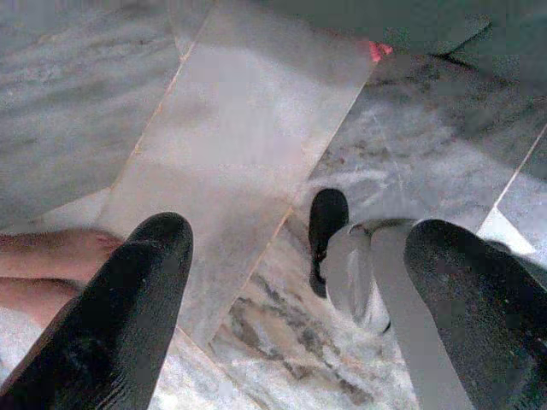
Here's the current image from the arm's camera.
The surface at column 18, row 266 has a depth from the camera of 576 mm.
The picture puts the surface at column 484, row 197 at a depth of 608 mm.
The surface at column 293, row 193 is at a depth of 632 mm.
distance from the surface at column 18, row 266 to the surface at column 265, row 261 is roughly 414 mm
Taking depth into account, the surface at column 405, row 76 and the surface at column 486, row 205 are 268 mm apart.
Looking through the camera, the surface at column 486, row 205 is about 609 mm away.
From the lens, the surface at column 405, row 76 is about 608 mm away.
